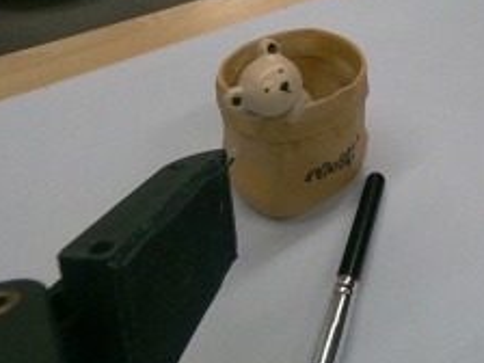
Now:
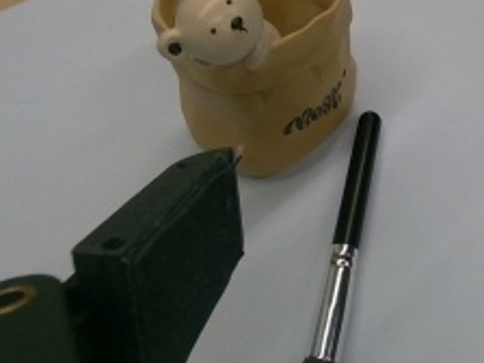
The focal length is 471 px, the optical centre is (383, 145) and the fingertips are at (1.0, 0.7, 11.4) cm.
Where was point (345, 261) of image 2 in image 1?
[347, 290]
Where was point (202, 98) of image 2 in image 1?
[244, 145]
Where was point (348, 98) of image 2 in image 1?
[360, 159]
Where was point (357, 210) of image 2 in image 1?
[361, 248]
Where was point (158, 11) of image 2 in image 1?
[221, 77]
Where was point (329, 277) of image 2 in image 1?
[332, 302]
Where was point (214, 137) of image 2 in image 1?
[249, 179]
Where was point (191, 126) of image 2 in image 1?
[229, 171]
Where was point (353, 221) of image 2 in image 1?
[356, 256]
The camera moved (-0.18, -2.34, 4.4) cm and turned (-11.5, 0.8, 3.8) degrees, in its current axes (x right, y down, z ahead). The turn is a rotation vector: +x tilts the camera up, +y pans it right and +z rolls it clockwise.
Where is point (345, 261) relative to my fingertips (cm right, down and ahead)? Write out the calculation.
Same point in image 1: (347, 290)
Lens distortion: small
Corrected for the turn = (347, 290) rotated by (11.5, -0.8, -3.8) degrees = (348, 194)
Shift in y = 194 - 261 = -67 px
Pixels from centre = 194 - 145 = 49 px
Depth = (focal length * move down - pixels from centre * move ahead) / shift = (471 * (-2.34) - 49 * 4.4) / (-67) = (-1102.14 - 215.6) / (-67) = -1317.74 / (-67) = 19.7 cm
Right of the camera = (x - centre x) * depth / focal length = (345 - 383) * 19.7 / 471 = -1.6 cm
Down from the camera = (y - centre y) * depth / focal length = (261 - 145) * 19.7 / 471 = 4.9 cm
From the fingertips = (right, down, depth) - fingertips = (-1.6, 4.9, 19.7) - (1.0, 0.7, 11.4) = (-2.6, 4.2, 8.3) cm
Between the fingers? no
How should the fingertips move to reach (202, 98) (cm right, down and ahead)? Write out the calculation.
Same point in image 1: (244, 145)
Lens distortion: small
Corrected for the turn = (244, 145) rotated by (11.5, -0.8, -3.8) degrees = (231, 59)
Shift in y = 59 - 98 = -39 px
Pixels from centre = 59 - 145 = -86 px
Depth = (focal length * move down - pixels from centre * move ahead) / shift = (471 * (-2.34) - (-86) * 4.4) / (-39) = (-1102.14 - (-378.4)) / (-39) = -723.74 / (-39) = 18.6 cm
Right of the camera = (x - centre x) * depth / focal length = (202 - 383) * 18.6 / 471 = -7.1 cm
Down from the camera = (y - centre y) * depth / focal length = (98 - 145) * 18.6 / 471 = -1.9 cm
From the fingertips = (right, down, depth) - fingertips = (-7.1, -1.9, 18.6) - (1.0, 0.7, 11.4) = (-8.1, -2.6, 7.2) cm
Between the fingers? no
